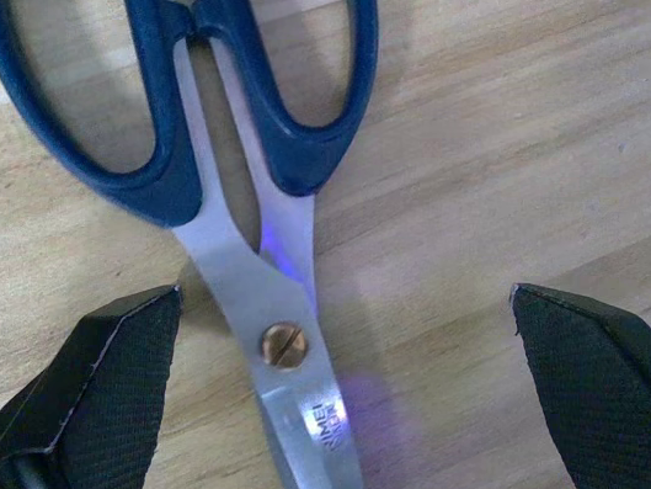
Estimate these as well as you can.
**In this picture, how far from the camera is the scissors at (233, 145)?**
Looks like 10.3 cm.

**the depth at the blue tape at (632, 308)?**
I don't see any blue tape in this image.

